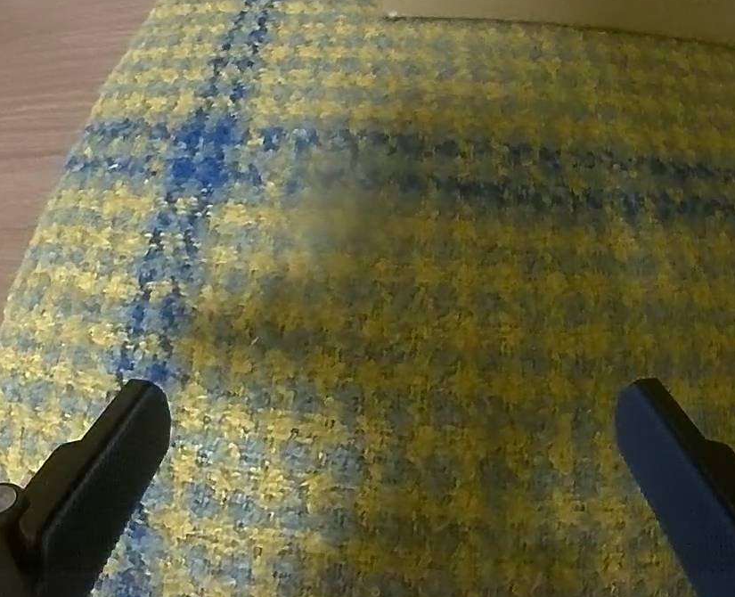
Which has the larger distance to the camera, the spot at (538, 228) or the spot at (68, 485)? Answer in a sentence.
Answer: For the spot at (538, 228) versus the spot at (68, 485), the deeper object is the spot at (538, 228).
From this vantage point, how far off is the spot at (702, 171)? Answer in a sentence.
Answer: The distance between the lens and the spot at (702, 171) is 19.9 centimeters.
Compute the depth difference, the spot at (3, 65) minus the spot at (401, 498). Answer in a sentence.
Answer: Subtracting the depth of the spot at (401, 498) from that of the spot at (3, 65) gives 13.5 centimeters.
From where the camera stands, is the spot at (144, 144) or the spot at (183, 334) closer? Answer in a sentence.
Answer: In this photo, of the spot at (144, 144) and the spot at (183, 334), the one closer to the camera is the spot at (183, 334).
I need the actual distance from the spot at (538, 228) to the spot at (702, 171), not the on-screen one. Answer in a sentence.
Answer: Taking depth into account, the spot at (538, 228) and the spot at (702, 171) are 8.5 centimeters apart.
